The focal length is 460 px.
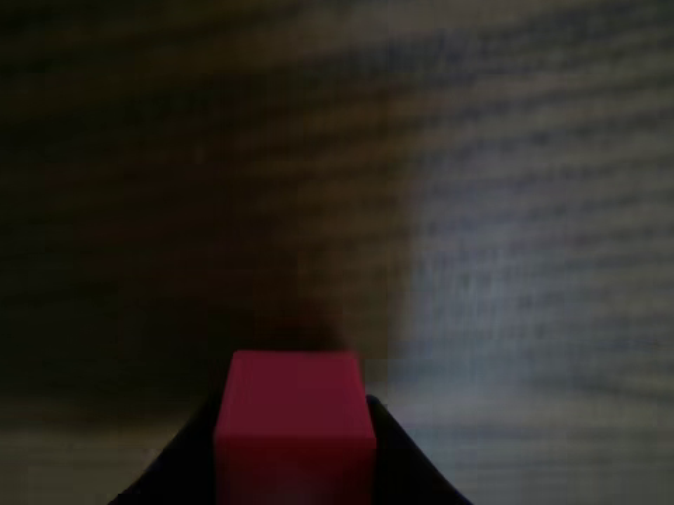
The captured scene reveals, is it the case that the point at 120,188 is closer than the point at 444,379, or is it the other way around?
the point at 120,188

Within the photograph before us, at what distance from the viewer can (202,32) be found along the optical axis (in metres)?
0.084

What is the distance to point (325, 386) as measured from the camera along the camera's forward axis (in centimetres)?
8.6

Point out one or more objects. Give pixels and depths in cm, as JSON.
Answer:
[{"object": "red cube", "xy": [295, 422], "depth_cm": 7.6}, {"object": "table", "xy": [579, 211], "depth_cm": 10.7}]

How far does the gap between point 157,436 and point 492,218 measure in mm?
95

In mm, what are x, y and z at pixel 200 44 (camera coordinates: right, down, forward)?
(-26, -40, 84)

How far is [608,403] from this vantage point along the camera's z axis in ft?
0.408

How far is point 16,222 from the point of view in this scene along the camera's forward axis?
0.291ft

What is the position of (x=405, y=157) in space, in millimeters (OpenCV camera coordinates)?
(14, -20, 97)

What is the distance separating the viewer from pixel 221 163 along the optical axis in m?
0.091

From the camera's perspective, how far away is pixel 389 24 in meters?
0.089

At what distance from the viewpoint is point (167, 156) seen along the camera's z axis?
0.089m

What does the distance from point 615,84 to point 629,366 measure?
6.9 centimetres

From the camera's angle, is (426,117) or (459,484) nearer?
(426,117)

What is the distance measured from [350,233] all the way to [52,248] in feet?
0.211

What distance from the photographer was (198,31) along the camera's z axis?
84 mm

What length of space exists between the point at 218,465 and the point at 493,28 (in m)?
0.095
